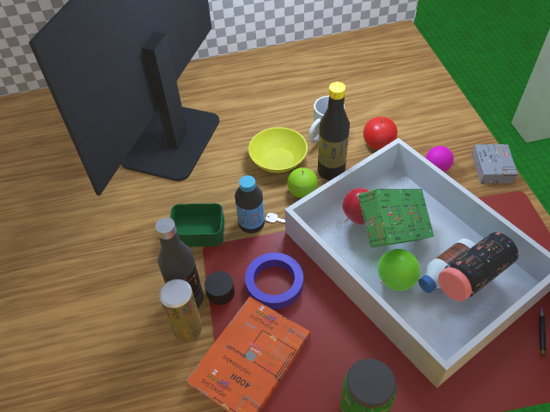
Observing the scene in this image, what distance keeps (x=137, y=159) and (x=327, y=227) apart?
459 mm

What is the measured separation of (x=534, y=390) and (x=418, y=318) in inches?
8.25

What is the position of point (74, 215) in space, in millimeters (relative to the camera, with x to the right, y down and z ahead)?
(-425, 21, 1172)

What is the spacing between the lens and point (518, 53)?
8.776 ft

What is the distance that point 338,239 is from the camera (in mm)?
1107

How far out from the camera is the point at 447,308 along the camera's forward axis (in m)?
1.009

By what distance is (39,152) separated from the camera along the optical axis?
1.291 meters

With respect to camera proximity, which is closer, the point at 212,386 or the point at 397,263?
the point at 212,386

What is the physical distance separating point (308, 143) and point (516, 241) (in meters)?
0.486

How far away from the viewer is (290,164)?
1237mm

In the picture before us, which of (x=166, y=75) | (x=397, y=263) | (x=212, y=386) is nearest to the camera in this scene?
(x=212, y=386)

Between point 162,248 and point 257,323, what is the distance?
0.730 feet

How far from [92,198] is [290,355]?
56.1 cm

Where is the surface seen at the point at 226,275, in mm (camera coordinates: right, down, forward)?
(-90, 127, 1028)

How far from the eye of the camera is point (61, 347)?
0.988 meters

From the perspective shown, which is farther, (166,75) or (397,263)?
(166,75)

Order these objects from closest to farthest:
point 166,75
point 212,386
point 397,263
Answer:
point 212,386 → point 397,263 → point 166,75

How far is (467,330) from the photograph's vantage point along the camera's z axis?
3.224 ft

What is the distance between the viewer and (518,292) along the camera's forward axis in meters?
1.025

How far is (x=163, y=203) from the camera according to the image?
1184 mm

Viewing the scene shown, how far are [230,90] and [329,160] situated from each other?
383 mm

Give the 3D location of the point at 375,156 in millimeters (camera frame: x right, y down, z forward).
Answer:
(202, -100, 1144)
